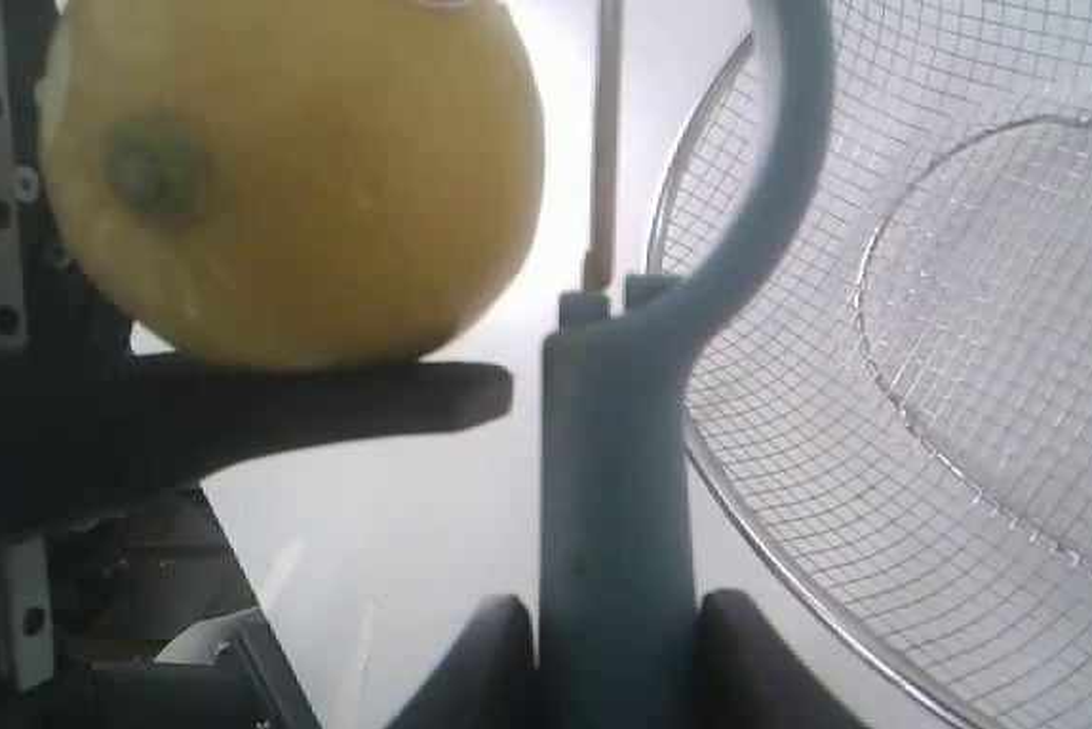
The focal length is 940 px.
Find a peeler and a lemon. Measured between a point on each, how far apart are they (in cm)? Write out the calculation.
Peeler: at (613, 571), depth ≈ 10.3 cm
Lemon: at (297, 174), depth ≈ 9.5 cm
Gap in the image plane ≈ 5.2 cm
Depth gap = 10.3 - 9.5 = 0.8 cm
Total distance = sqrt(gap in the image plane^2 + depth gap^2) = sqrt(5.2^2 + 0.8^2) = 5.3 cm
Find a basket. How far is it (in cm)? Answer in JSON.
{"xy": [984, 381], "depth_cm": 29.1}
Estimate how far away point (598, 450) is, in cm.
10.5
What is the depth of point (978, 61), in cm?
31.6
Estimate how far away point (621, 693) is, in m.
0.10
